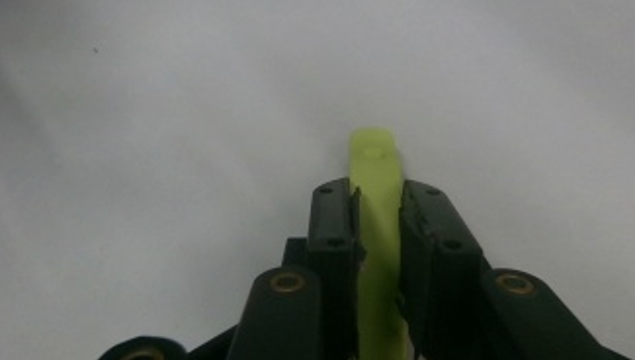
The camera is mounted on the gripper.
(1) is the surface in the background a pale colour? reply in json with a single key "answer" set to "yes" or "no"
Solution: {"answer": "yes"}
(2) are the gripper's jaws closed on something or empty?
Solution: closed on something
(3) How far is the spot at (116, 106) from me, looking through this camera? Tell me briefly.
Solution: Depth: 140 millimeters.
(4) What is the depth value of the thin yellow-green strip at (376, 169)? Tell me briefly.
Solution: Maybe 90 millimeters.
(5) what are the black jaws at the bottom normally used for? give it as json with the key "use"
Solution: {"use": "gripping and holding objects"}
